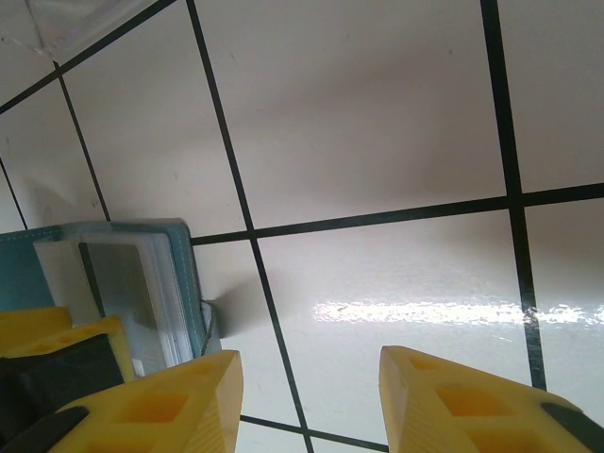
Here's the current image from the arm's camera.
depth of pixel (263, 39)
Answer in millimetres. 133
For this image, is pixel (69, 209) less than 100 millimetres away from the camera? no
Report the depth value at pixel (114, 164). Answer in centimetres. 19.4
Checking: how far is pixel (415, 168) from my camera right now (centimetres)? 12.0
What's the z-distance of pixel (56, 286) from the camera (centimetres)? 23.0
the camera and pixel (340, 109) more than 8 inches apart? no
